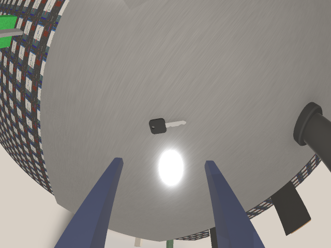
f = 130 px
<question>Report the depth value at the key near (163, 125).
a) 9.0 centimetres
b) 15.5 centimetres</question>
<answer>b</answer>
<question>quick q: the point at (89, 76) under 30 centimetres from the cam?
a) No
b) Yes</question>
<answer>b</answer>
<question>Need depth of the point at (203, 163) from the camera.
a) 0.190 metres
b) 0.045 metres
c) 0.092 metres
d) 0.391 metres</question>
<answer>a</answer>
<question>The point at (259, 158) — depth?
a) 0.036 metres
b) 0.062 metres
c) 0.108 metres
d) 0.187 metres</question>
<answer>d</answer>
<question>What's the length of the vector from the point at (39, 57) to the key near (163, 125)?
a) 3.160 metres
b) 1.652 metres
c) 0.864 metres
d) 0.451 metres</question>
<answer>b</answer>
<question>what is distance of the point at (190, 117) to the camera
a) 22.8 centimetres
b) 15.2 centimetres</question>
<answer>b</answer>
